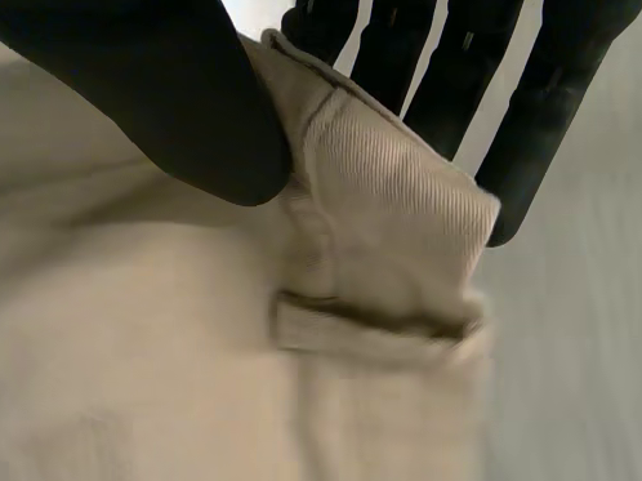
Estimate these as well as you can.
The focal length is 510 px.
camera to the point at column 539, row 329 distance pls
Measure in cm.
57.1 cm from the camera.

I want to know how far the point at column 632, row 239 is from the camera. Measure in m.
Its depth is about 0.553 m.

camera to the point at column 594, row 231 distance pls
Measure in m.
I'd say 0.568 m.

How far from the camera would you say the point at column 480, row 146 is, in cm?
I'd say 63.1 cm.

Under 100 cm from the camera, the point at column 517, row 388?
yes

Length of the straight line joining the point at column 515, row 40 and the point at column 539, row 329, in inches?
approx 14.2 in

